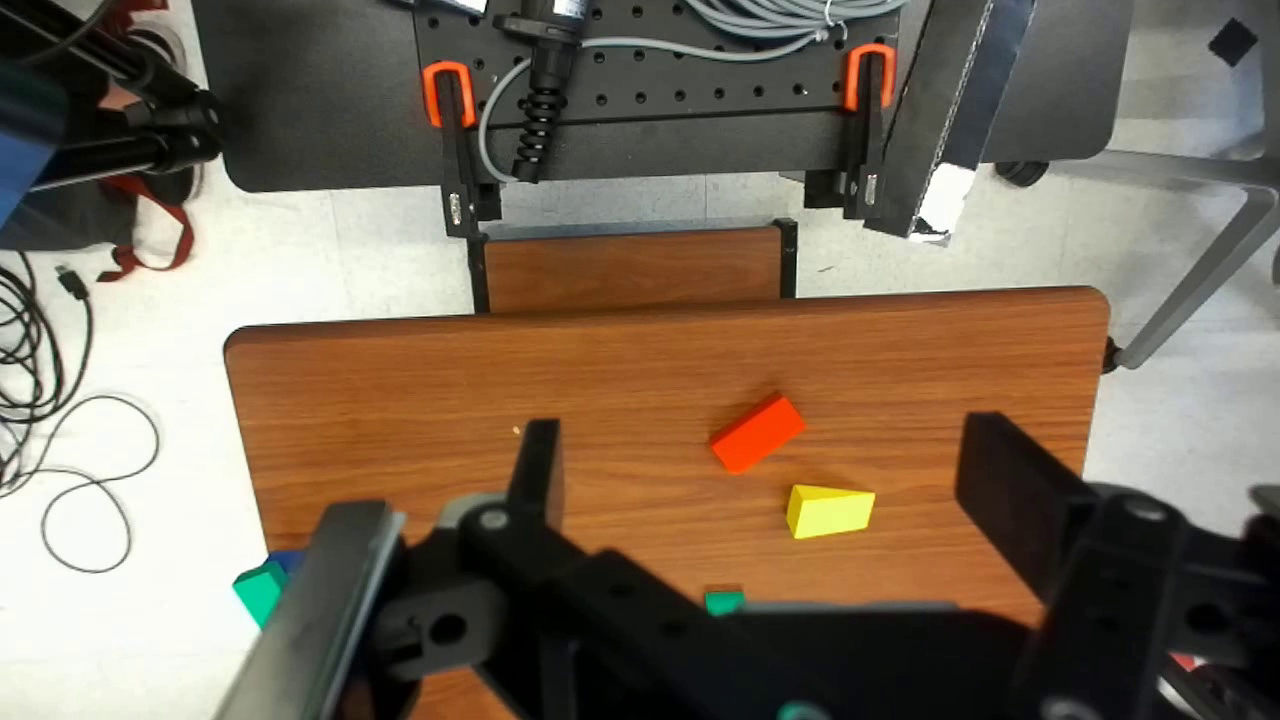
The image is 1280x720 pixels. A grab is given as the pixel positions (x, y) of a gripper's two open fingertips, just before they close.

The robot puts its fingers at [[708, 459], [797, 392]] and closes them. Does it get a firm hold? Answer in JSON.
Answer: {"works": true}

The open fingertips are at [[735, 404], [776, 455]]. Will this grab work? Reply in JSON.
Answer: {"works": true}

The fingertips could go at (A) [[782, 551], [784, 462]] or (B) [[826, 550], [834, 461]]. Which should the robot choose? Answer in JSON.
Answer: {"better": "B", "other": "slips"}

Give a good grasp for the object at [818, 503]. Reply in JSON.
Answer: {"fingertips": [[826, 537], [834, 476]]}

